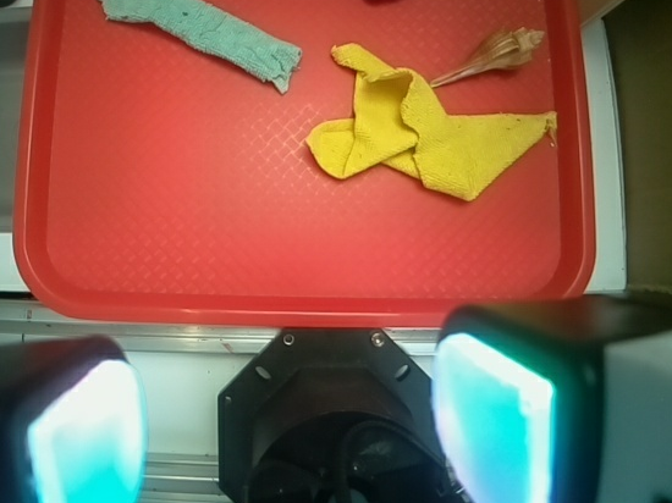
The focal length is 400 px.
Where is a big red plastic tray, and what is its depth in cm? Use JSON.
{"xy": [166, 227], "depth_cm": 28.9}
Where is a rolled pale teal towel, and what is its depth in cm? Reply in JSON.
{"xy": [198, 28], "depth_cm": 29.5}
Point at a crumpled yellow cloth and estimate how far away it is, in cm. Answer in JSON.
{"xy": [434, 131], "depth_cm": 27.6}
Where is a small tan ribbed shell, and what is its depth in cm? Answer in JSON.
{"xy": [496, 51], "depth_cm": 27.8}
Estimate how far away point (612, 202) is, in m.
0.302
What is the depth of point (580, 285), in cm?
27.7
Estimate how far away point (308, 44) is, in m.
0.299
